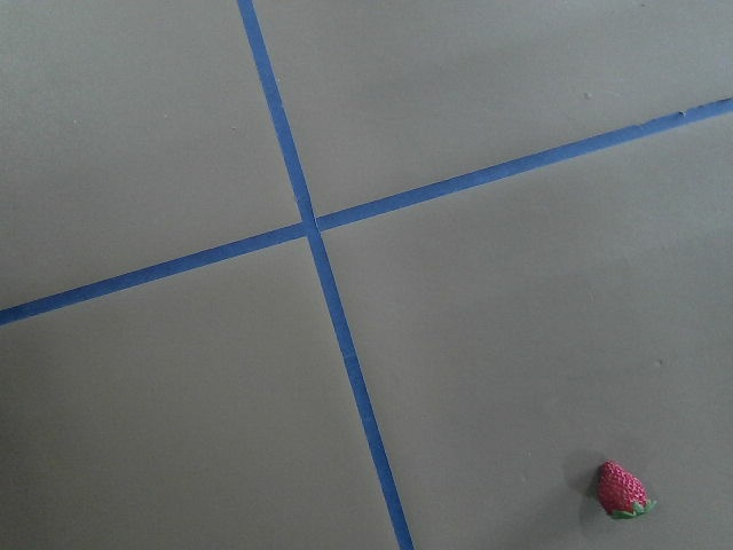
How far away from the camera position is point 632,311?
37.0 cm

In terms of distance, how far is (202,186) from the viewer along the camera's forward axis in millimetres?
365

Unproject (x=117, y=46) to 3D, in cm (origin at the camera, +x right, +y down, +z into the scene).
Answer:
(-17.0, -15.8, 36.2)

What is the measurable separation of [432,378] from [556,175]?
0.16m

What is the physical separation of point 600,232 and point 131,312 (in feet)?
1.08

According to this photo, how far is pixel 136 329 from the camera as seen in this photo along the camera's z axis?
1.207 feet

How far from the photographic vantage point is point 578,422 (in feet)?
1.22

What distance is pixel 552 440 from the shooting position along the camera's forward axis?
1.224 ft

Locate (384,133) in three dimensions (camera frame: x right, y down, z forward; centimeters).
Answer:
(1.2, -9.9, 36.5)

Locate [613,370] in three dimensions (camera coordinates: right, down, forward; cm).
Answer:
(17.2, 6.5, 37.1)

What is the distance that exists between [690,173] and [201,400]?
373mm

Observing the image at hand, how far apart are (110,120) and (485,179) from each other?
0.26 m

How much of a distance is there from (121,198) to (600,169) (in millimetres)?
330

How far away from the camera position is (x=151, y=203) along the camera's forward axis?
0.36 metres

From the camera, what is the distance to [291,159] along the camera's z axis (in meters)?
0.36

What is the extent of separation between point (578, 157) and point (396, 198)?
0.422ft

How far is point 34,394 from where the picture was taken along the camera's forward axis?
0.37 meters

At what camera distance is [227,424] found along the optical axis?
37.1 centimetres
